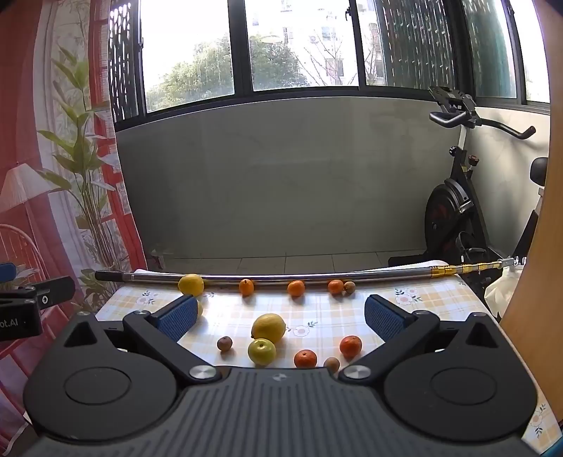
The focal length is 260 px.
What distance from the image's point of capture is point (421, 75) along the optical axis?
1293mm

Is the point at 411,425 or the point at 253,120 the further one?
the point at 253,120

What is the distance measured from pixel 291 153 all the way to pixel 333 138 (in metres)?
0.25

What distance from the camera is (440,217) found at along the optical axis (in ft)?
3.85

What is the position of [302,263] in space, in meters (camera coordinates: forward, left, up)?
(1.595, -0.135, -0.179)

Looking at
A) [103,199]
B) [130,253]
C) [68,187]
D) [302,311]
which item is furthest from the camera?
[130,253]

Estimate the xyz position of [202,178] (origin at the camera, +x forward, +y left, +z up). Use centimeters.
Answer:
(151.8, 46.8, 33.3)

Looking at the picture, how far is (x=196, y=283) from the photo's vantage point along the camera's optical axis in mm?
575

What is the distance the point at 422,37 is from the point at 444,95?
690mm

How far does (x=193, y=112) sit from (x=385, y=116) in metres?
1.10

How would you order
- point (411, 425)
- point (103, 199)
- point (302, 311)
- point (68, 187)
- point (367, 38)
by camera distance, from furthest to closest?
1. point (367, 38)
2. point (103, 199)
3. point (68, 187)
4. point (302, 311)
5. point (411, 425)

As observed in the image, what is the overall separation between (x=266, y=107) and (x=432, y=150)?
0.99 metres

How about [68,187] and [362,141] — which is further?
[362,141]

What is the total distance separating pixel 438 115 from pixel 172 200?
154.8 cm

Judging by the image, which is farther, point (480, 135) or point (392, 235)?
point (392, 235)

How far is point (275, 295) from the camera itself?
0.58 m

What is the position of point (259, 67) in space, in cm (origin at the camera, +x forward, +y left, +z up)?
(135.3, 12.3, 100.4)

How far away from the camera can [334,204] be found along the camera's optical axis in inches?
59.36

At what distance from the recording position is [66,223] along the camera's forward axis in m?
0.70

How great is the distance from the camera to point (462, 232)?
0.77 metres

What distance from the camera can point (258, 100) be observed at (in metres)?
1.38

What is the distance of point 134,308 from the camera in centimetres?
54.9

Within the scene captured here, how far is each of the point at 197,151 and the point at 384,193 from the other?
3.720ft
